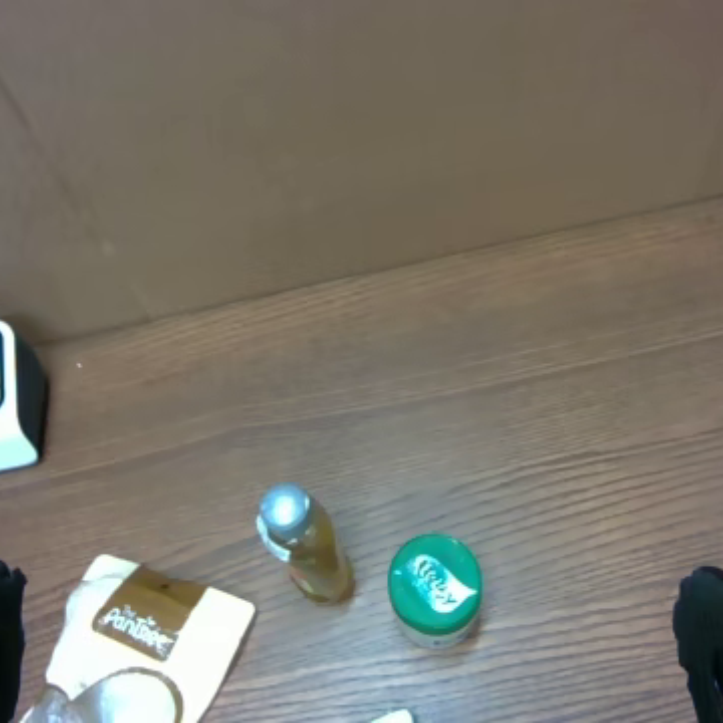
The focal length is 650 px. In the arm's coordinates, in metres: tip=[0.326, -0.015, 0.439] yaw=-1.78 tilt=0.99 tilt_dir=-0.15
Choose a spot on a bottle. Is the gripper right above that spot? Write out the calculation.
Bottle: pixel (298, 543)
Where the gripper would land: below the picture
Offset right in the picture ≈ -0.072 m
Offset up in the picture ≈ 0.100 m
Picture right, in the arm's axes = (cos(yaw), sin(yaw)) = (cos(-1.78), sin(-1.78)) = (-0.208, -0.978)
Picture up, in the arm's axes = (-sin(yaw), cos(yaw)) = (0.978, -0.208)
Move = offset right · picture right + offset up · picture up = -0.072 · (-0.208, -0.978) + 0.100 · (0.978, -0.208) = (0.113, 0.050) m
Target = tip + move = (0.326, -0.015) + (0.113, 0.050) = (0.439, 0.035) m
Distance to move = √(0.113² + 0.050²) = 0.124 m
Lined up (within 0.02 m)? 0.124 ≥ 0.02, so no
